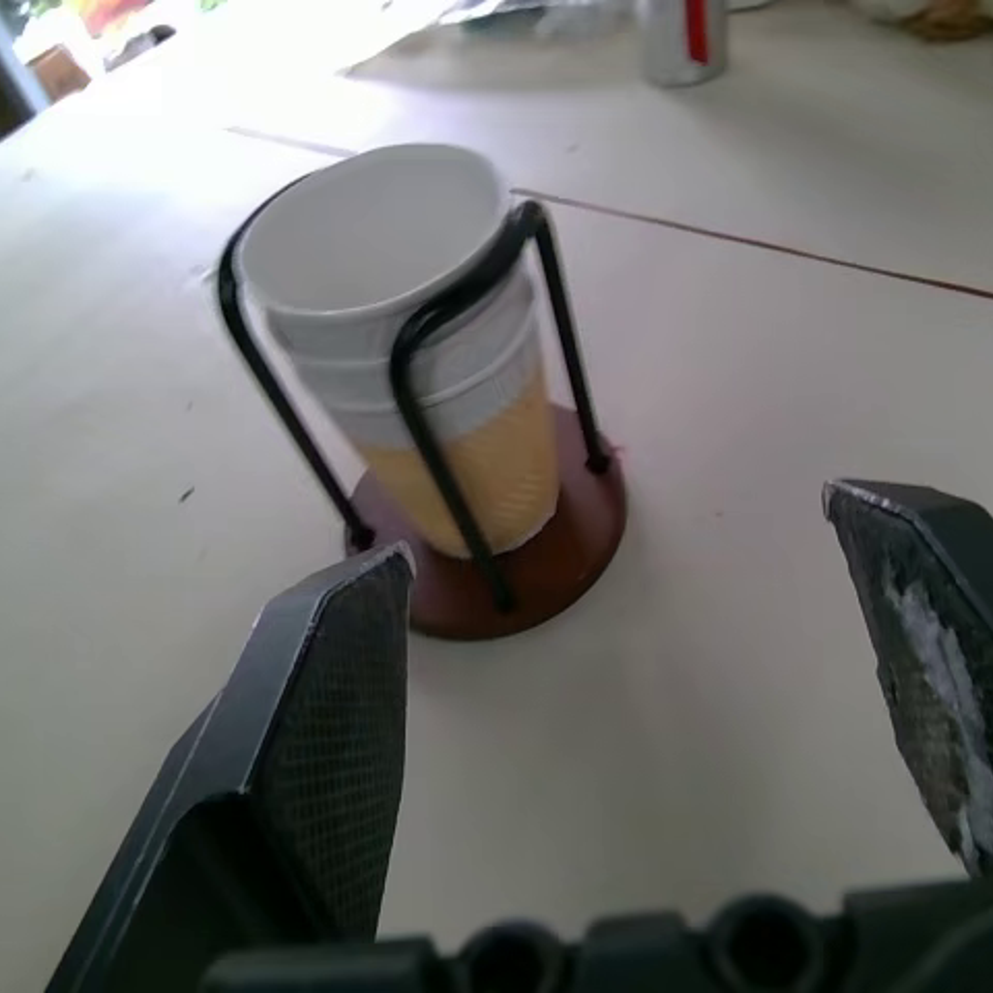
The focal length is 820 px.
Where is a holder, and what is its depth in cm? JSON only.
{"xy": [528, 584], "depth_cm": 25.8}
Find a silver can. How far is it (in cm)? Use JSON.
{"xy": [685, 32], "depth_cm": 44.4}
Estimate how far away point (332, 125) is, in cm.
50.1
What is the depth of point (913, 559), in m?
0.077
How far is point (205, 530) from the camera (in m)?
0.294
